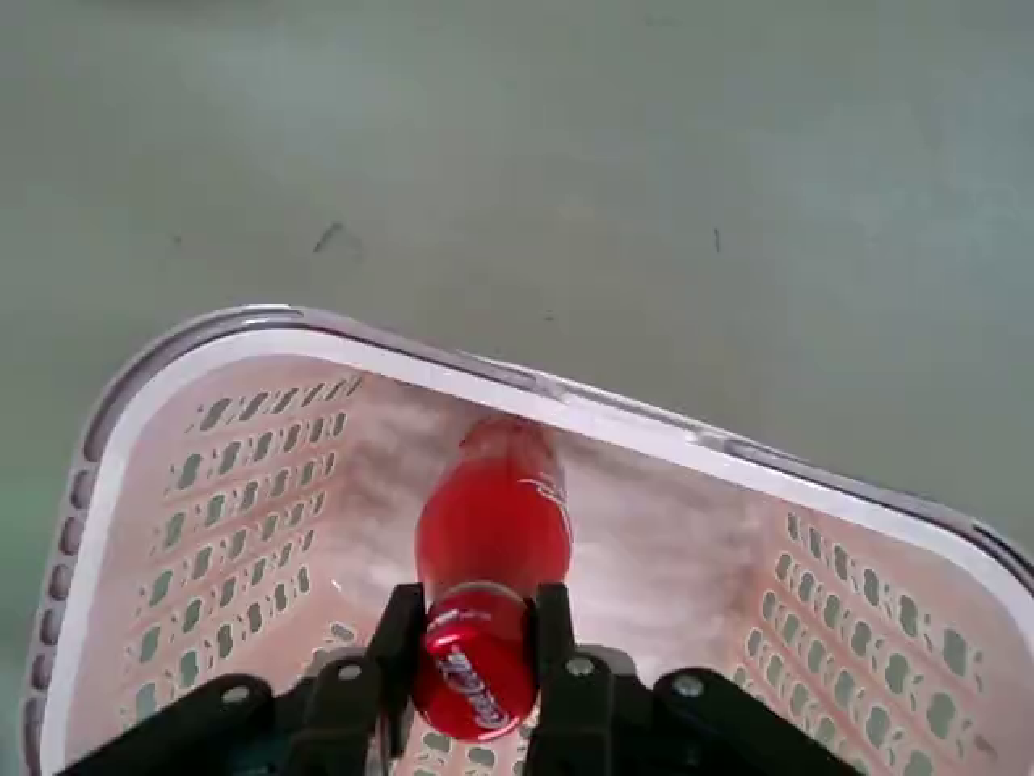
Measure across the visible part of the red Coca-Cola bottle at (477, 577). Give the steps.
Real size ≈ 4.0 cm
Edges: (420, 577), (561, 578)
Apparent size = √((561 − 420)² + (578 − 577)²) = 141 px
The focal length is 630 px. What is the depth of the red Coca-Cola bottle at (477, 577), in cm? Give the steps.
Depth = focal length × real size / apparent size = 630 × 4.0 / 141 = 17.9 cm
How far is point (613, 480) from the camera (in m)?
0.34
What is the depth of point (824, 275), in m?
0.32
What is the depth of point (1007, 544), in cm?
17.0
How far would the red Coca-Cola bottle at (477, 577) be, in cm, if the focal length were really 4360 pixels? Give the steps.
Depth = focal length × real size / apparent size = 4360 × 4.0 / 141 = 123.7 cm
